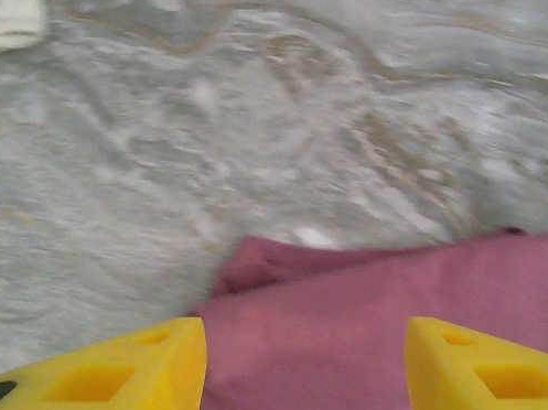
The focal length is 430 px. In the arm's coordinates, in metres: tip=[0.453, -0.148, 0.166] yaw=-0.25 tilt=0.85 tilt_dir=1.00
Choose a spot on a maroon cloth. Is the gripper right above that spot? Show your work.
Maroon cloth: pixel (307, 324)
Where the gripper would land: (219, 337)
Error right in the image ≈ 0.043 m
Error up in the image ≈ 0.006 m
Image right, in the arm's axes = (cos(yaw), sin(yaw)) = (cos(-0.25), sin(-0.25)) = (0.969, -0.247)
Image up, in the arm's axes = (-sin(yaw), cos(yaw)) = (0.247, 0.969)
Move = error right × image right + error up × image up = 0.043 × (0.969, -0.247) + 0.006 × (0.247, 0.969) = (0.043, -0.005) m
New position = tip + move = (0.453, -0.148) + (0.043, -0.005) = (0.496, -0.153) m
Distance to move = √(0.043² + (-0.005)²) = 0.043 m
Lined up (within 0.02 m)? 0.043 ≥ 0.02, so no
